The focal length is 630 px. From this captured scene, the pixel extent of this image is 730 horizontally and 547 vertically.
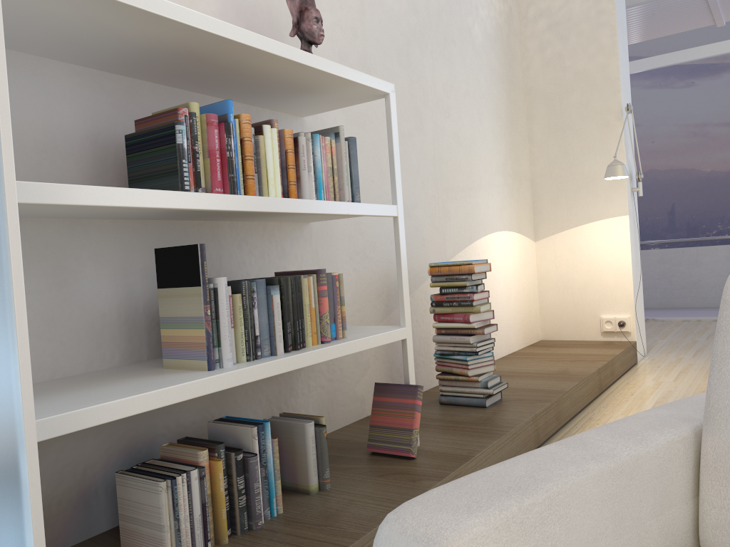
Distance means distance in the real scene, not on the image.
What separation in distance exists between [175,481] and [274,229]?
117 centimetres

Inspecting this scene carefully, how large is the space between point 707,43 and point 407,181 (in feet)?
36.7

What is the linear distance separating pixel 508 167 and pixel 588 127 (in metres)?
0.71

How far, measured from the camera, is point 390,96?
2.38 meters

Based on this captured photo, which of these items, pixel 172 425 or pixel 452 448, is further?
pixel 452 448

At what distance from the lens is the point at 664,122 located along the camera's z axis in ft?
37.2

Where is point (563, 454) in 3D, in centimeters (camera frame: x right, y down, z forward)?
(30, 28, 96)

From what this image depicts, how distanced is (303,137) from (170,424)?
1.02 metres

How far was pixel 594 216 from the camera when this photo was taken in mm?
4744

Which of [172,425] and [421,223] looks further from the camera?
[421,223]

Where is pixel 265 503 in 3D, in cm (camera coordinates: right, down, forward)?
(-29, 66, 183)

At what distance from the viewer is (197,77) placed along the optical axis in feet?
6.65

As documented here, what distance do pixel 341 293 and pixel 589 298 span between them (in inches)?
125

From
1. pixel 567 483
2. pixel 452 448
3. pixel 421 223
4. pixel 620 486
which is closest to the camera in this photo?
pixel 567 483

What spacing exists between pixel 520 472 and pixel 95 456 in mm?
1376

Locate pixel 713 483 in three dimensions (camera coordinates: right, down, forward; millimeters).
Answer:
(552, 332, 1000)

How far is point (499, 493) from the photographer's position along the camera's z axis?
83 centimetres

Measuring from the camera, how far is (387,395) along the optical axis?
2399 mm

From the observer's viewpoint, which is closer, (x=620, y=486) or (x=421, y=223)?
(x=620, y=486)

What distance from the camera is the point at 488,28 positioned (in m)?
4.42

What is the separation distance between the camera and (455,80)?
3.94 metres

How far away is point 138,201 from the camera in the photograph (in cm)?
144

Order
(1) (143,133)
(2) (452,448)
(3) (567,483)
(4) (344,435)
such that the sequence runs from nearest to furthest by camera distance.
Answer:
(3) (567,483) → (1) (143,133) → (2) (452,448) → (4) (344,435)
